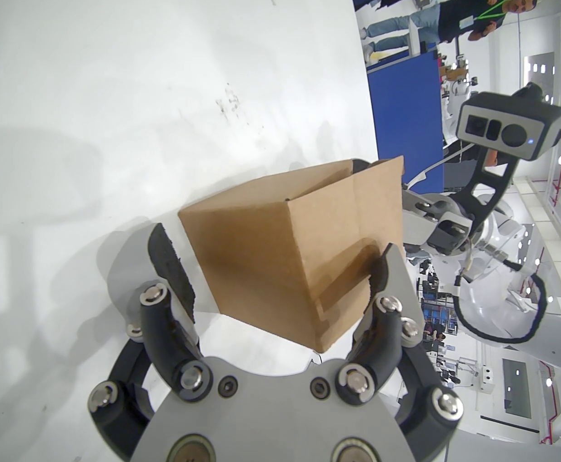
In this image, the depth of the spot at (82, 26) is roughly 8.8 cm.
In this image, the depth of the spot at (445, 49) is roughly 321.4 cm.
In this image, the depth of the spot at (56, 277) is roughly 8.3 cm.
